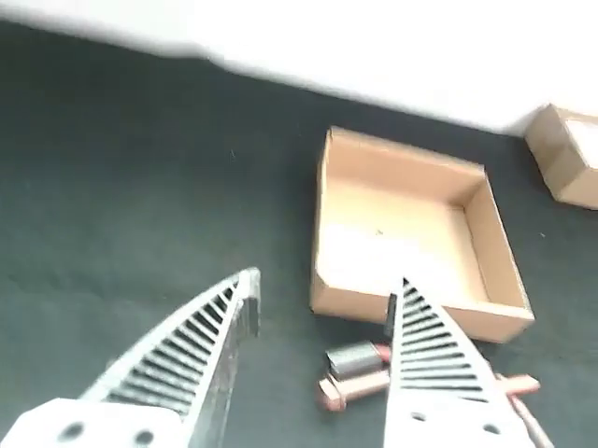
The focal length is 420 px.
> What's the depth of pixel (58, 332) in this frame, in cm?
24.7 cm from the camera.
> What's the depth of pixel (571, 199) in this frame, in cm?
45.1 cm from the camera.
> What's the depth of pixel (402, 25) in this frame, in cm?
44.4 cm from the camera.
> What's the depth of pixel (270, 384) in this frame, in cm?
25.2 cm from the camera.
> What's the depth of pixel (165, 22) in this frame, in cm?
44.8 cm from the camera.
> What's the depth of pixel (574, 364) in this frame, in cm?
30.0 cm from the camera.
